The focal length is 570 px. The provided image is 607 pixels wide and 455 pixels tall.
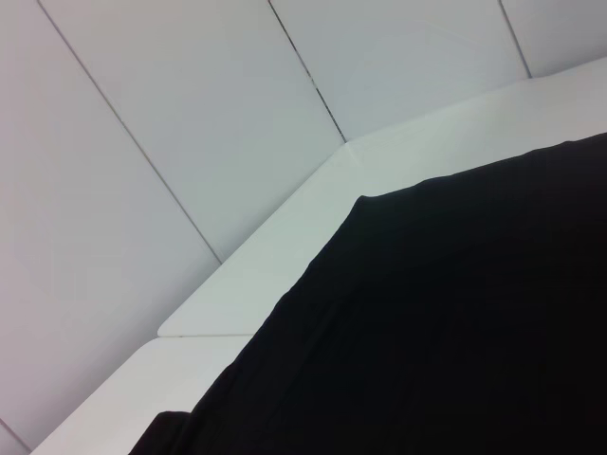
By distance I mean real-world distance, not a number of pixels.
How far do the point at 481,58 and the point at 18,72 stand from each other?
68.7 centimetres

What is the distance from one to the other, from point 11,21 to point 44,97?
0.109 metres

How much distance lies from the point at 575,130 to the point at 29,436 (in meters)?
0.785

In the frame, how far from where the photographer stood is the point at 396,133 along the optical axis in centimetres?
105.1

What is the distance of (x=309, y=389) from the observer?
503 mm

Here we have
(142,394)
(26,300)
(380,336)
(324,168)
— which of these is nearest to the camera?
(380,336)

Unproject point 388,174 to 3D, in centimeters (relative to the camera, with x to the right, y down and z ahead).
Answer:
(12.2, -8.5, 88.5)

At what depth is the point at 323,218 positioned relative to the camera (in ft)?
2.868

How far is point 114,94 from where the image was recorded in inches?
34.51

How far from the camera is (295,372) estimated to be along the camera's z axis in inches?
21.16

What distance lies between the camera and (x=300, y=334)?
0.597 metres

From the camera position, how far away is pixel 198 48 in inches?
38.46

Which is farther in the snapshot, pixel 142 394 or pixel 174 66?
pixel 174 66

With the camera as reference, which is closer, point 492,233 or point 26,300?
point 492,233

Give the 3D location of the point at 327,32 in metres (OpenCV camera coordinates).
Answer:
(0.034, -0.356, 1.043)

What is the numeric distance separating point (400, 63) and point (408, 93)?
0.058 metres

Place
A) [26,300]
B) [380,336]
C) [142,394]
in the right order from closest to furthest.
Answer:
[380,336] → [142,394] → [26,300]

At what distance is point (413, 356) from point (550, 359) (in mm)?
112

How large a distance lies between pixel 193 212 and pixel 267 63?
0.327 m

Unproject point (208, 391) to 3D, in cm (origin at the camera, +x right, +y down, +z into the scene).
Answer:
(-10.3, 16.5, 58.9)

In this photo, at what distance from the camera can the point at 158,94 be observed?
0.925 meters

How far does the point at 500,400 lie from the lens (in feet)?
1.240

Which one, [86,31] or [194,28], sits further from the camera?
[194,28]
